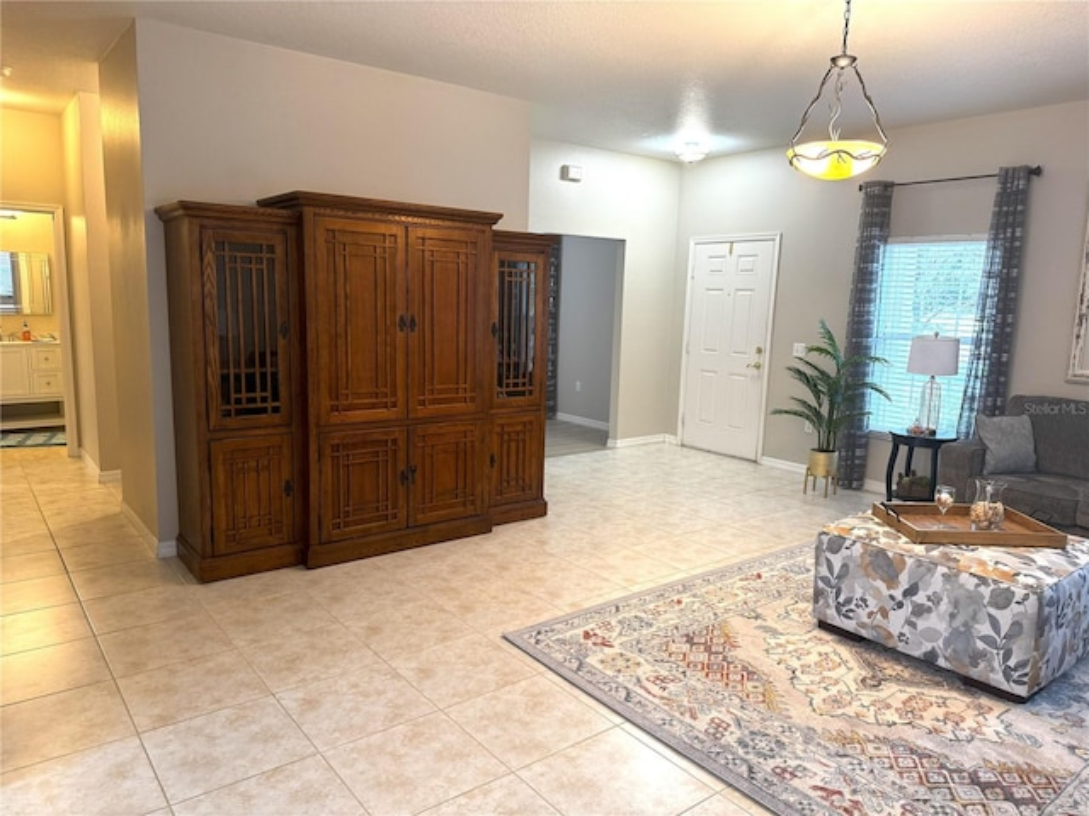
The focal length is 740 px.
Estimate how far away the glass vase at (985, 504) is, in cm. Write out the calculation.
Edge pixels: (987, 479), (987, 530)
Real span ~ 22.2 cm
Apparent span = 530 - 479 = 51 px
Distance = focal length * real span / apparent span = 740 * 22.2 / 51 = 322.1 cm
